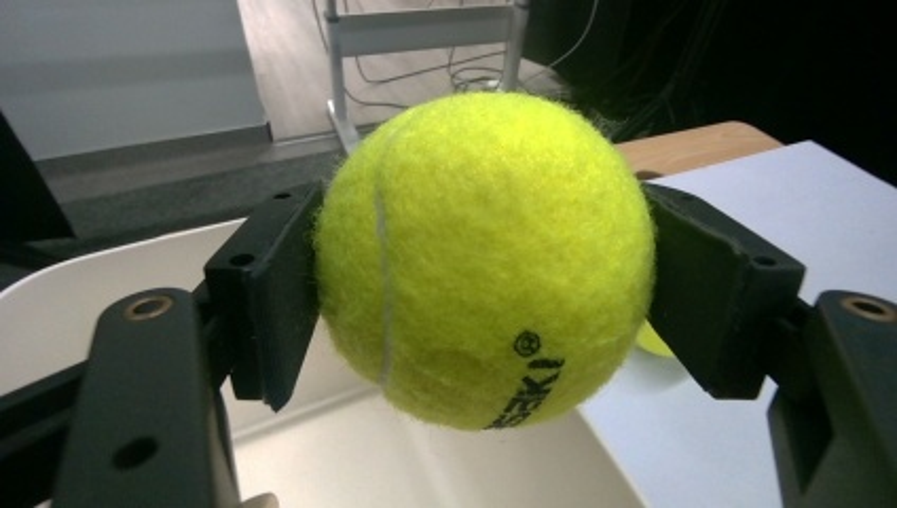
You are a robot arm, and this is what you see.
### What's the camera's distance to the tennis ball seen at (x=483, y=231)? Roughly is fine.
8 centimeters

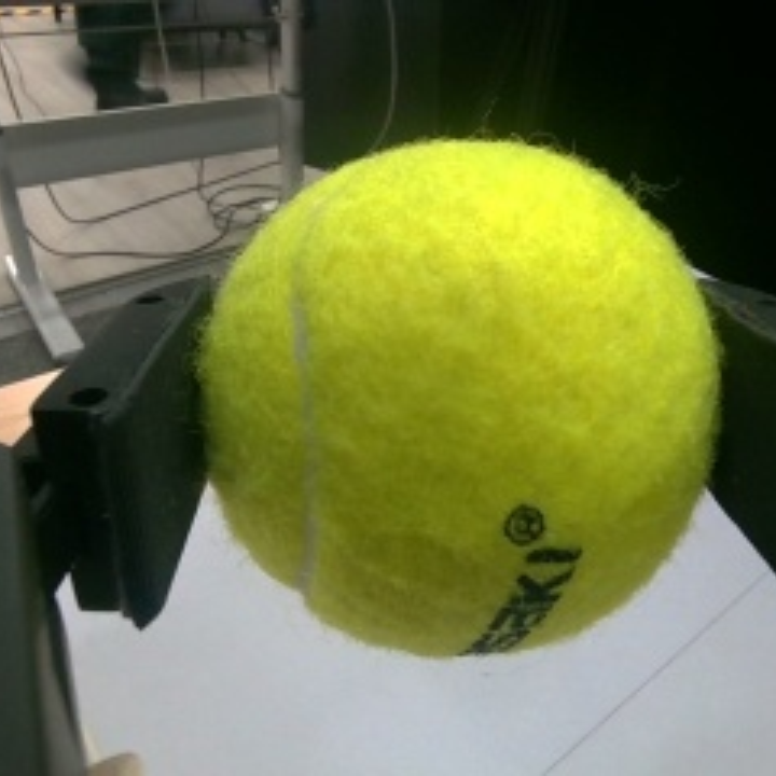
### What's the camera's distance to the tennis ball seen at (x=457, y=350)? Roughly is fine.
8 centimeters

